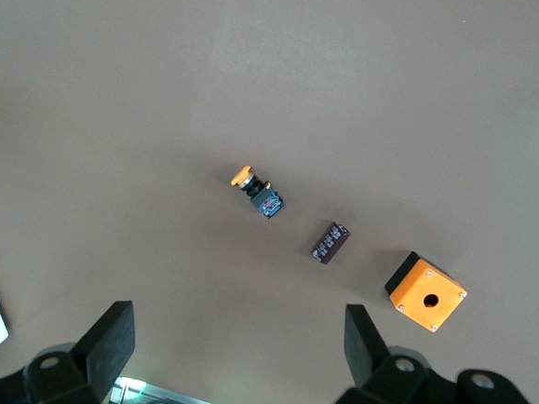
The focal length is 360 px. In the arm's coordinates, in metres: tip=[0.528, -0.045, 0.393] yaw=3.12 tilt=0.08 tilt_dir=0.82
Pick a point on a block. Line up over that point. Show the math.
Block: pixel (423, 291)
Where the gripper would land: (271, 175)
Error right in the picture ≈ 0.216 m
Error up in the picture ≈ -0.158 m
Picture right, in the arm's axes = (cos(yaw), sin(yaw)) = (cos(3.12), sin(3.12)) = (-1.000, 0.022)
Picture up, in the arm's axes = (-sin(yaw), cos(yaw)) = (-0.022, -1.000)
Move = error right * picture right + error up * picture up = 0.216 * (-1.000, 0.022) + (-0.158) * (-0.022, -1.000) = (-0.213, 0.163) m
Goal = tip + move = (0.528, -0.045) + (-0.213, 0.163) = (0.315, 0.118) m
Distance to move = sqrt((-0.213)^2 + 0.163^2) = 0.268 m
Already lined up (within 0.02 m)? 0.268 >= 0.02, so no
